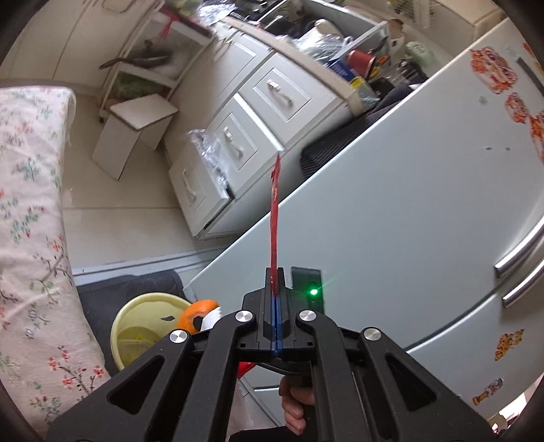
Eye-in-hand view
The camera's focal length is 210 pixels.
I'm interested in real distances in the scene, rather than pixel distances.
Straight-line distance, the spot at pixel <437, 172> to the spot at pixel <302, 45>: 77.1 cm.
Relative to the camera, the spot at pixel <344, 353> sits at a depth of 5.6 cm.
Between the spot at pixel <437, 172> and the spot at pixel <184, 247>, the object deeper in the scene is the spot at pixel <184, 247>.
